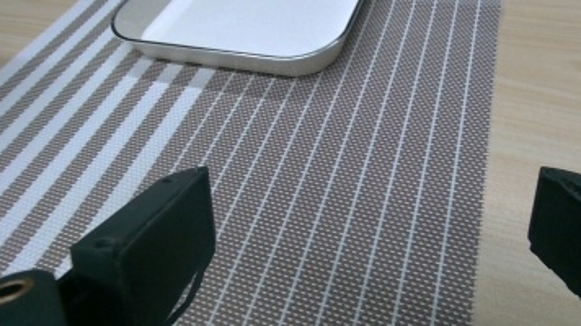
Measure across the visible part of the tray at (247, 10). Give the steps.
True size ≈ 14.6 cm
Edges: (113, 18), (351, 18)
Apparent size = 351 - 113 = 238 px
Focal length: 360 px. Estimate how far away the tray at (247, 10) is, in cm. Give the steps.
Distance from the camera = focal length × true size / apparent size = 360 × 14.6 / 238 = 22.1 cm
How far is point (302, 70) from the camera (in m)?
0.188
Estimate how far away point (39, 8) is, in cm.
27.0
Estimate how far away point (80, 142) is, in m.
0.186
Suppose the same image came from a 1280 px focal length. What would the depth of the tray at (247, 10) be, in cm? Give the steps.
Distance from the camera = focal length × true size / apparent size = 1280 × 14.6 / 238 = 78.5 cm
